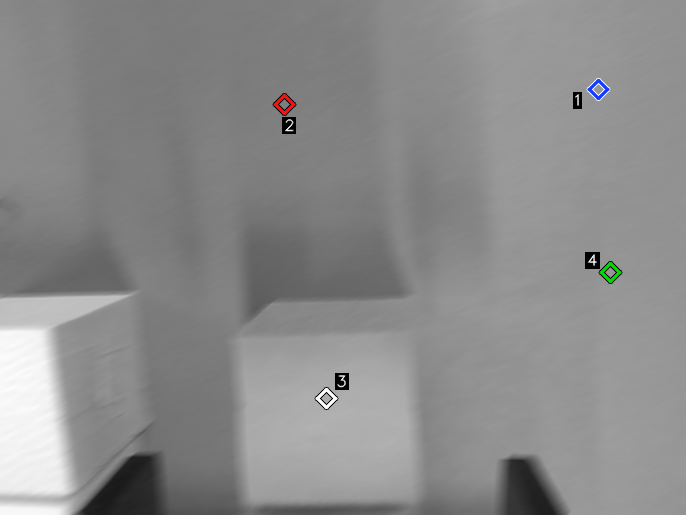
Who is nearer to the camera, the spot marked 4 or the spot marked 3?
The spot marked 3 is closest.
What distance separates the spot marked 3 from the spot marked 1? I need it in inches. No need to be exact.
It's about 6 inches.
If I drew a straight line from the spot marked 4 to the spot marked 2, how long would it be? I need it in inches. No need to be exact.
They're about 6 inches apart.
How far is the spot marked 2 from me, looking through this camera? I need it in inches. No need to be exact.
9 inches.
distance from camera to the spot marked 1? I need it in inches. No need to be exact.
9 inches.
